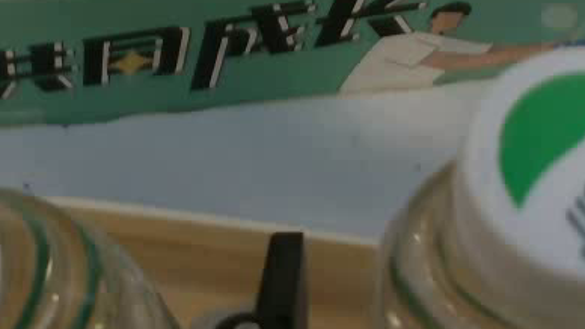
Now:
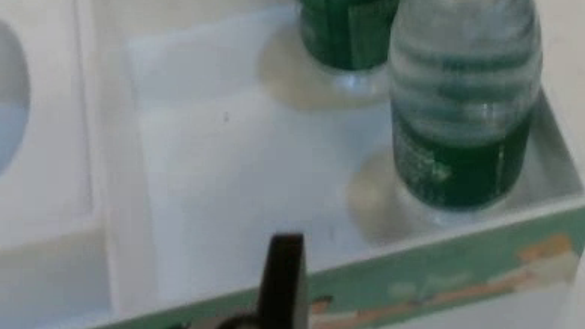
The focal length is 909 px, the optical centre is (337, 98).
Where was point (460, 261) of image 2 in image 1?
out of view
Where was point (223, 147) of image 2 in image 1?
out of view
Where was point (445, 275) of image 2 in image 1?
out of view
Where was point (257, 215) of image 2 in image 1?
out of view
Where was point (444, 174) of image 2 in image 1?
out of view
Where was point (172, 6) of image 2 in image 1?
out of view
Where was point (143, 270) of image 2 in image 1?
out of view
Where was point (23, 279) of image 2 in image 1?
out of view
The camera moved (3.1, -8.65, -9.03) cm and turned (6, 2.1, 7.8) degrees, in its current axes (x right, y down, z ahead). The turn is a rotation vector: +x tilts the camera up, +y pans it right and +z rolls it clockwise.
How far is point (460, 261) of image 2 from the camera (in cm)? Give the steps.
Same point in image 1: out of view, so can't triangulate
Depth by eye ≈ 38.2 cm
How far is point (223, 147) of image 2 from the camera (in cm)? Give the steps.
Same point in image 1: out of view, so can't triangulate
Depth by eye ≈ 48.1 cm
